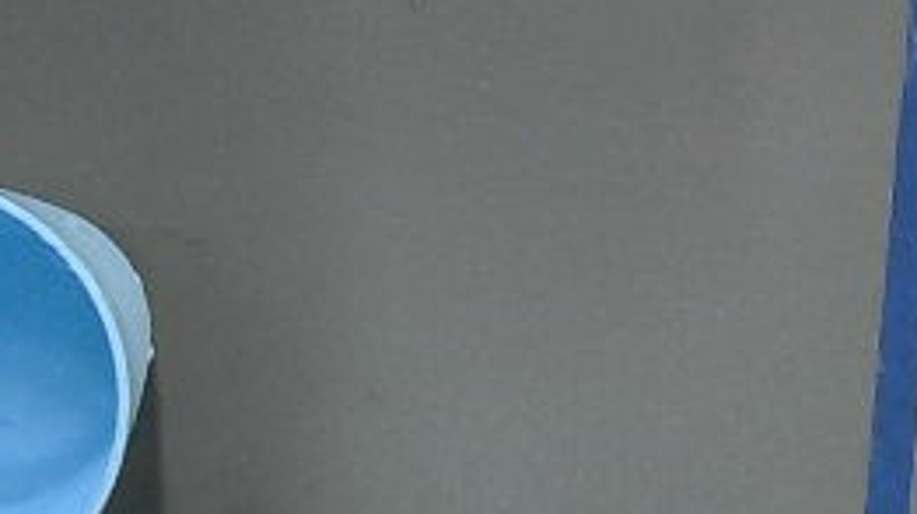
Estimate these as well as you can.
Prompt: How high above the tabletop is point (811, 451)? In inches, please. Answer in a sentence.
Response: Its height is 0.0 in.

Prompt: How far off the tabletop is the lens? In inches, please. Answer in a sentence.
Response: It's 13.6 in up.

